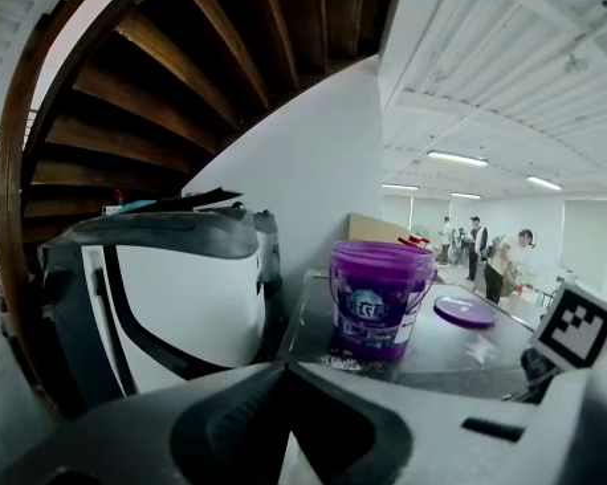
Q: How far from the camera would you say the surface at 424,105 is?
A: 1.92 m.
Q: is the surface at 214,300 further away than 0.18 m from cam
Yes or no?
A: Yes.
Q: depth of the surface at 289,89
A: 1.35 m.
